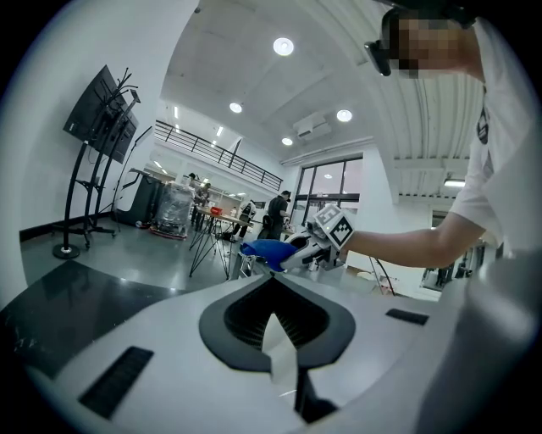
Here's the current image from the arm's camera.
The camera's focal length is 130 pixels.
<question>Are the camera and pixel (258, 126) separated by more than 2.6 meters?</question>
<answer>yes</answer>
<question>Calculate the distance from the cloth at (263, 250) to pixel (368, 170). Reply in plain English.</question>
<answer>It's about 5.43 meters.</answer>
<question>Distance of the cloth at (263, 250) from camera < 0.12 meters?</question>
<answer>no</answer>
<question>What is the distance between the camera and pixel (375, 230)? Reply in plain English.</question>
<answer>About 3.43 meters from the camera.</answer>
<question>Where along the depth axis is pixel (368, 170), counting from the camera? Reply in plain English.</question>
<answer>Roughly 3.94 meters from the viewpoint.</answer>
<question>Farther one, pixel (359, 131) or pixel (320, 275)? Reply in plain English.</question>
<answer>Pixel (359, 131) is deeper.</answer>
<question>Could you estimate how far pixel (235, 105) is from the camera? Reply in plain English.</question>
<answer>Depth: 4.04 meters.</answer>
